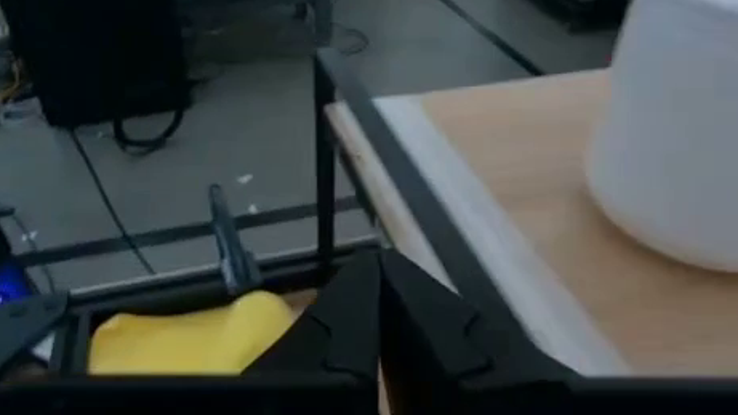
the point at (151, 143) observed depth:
2.01 metres
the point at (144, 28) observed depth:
2.02 metres
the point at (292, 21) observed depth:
3.06 metres
